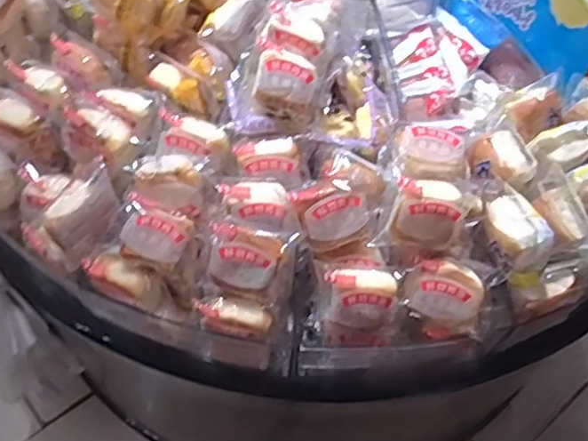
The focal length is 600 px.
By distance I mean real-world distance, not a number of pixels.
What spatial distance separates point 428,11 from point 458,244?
43.3 cm

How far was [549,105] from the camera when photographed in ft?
2.58

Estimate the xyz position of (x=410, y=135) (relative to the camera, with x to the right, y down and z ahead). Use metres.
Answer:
(0.144, -0.102, 0.734)

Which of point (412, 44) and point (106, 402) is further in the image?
point (106, 402)

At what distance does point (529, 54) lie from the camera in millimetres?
880

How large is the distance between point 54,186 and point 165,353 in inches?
10.84

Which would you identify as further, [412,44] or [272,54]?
[412,44]

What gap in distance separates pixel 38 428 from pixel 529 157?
4.168 ft

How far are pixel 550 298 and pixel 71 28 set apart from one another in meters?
0.75

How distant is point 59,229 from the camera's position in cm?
72.5

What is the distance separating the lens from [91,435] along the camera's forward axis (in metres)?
1.43

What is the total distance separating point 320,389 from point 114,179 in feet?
1.32

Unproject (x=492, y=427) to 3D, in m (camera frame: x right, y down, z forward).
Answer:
(0.481, 0.500, 1.410)

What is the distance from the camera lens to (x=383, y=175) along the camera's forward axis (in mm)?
764

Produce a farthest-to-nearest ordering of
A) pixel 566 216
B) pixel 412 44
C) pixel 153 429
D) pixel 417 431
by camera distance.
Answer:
pixel 153 429 → pixel 417 431 → pixel 412 44 → pixel 566 216

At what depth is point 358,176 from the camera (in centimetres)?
74.6

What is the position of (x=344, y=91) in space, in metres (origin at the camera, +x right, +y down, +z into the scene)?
(0.073, -0.181, 0.859)

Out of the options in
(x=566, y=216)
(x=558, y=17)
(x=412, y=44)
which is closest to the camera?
(x=566, y=216)

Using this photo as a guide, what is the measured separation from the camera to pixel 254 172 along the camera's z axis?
0.77 meters

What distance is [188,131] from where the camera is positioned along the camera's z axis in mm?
789

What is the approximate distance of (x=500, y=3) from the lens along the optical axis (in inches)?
34.35

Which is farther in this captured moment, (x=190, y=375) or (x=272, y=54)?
(x=190, y=375)

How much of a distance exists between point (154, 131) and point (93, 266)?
0.636 feet
